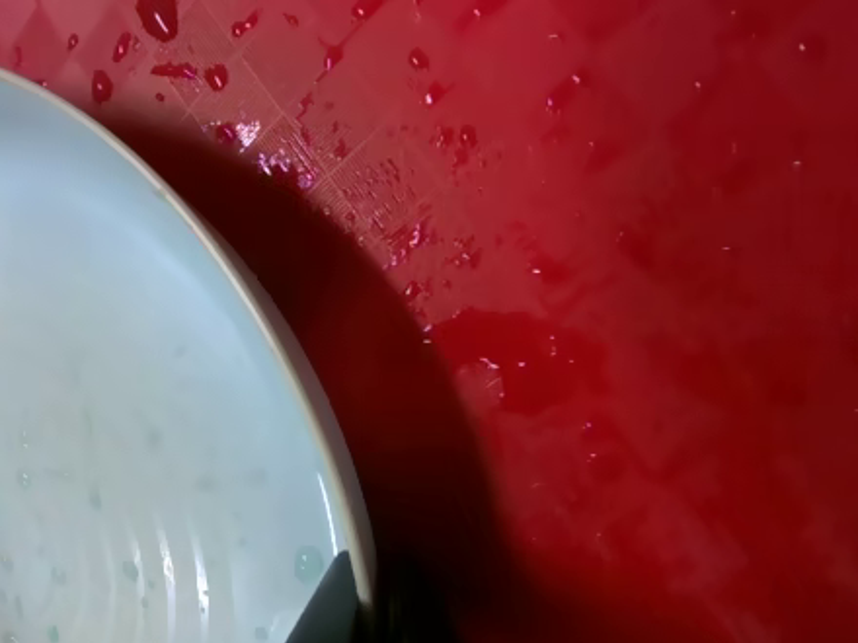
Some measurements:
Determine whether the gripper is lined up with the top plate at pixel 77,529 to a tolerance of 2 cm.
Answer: no
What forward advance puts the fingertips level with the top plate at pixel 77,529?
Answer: 21 mm
